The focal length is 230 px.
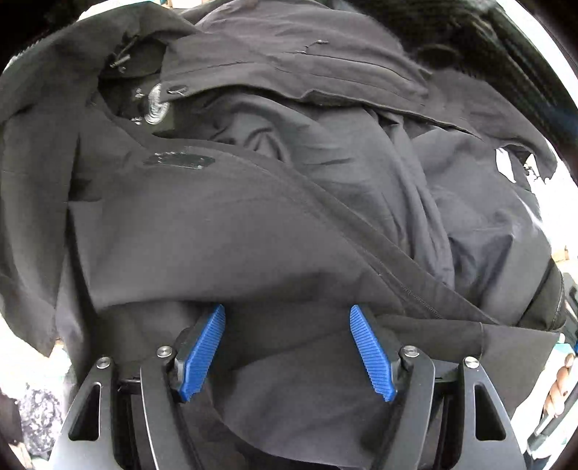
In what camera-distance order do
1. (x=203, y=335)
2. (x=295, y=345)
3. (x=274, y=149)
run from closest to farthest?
(x=203, y=335) < (x=295, y=345) < (x=274, y=149)

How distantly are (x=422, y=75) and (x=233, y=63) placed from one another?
218 millimetres

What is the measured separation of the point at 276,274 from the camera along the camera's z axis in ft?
0.349

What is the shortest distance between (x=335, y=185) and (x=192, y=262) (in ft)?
0.366

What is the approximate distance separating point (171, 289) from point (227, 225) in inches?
1.68

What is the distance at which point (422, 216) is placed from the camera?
16.1cm

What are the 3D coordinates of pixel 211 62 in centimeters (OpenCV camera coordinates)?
(-5.7, -12.8, 12.4)

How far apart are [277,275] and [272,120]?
0.401ft

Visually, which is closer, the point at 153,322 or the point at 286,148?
the point at 153,322

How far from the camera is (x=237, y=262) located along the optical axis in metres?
0.104

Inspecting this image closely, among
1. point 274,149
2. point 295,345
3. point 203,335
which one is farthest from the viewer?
point 274,149

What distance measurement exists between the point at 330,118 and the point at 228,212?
5.07 inches

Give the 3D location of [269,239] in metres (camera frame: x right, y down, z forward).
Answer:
(-0.009, 0.002, 0.106)

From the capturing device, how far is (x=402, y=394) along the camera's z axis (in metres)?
0.055

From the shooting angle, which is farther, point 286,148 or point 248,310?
point 286,148

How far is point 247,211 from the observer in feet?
0.350

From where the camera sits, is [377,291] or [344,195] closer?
[377,291]

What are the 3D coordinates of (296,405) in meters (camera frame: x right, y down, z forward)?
(0.004, 0.093, 0.098)

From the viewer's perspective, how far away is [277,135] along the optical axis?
16.5 cm

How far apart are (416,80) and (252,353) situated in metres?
0.304

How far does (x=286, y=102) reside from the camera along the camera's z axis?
6.46 inches

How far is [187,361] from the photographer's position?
6.7cm

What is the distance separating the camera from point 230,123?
166mm
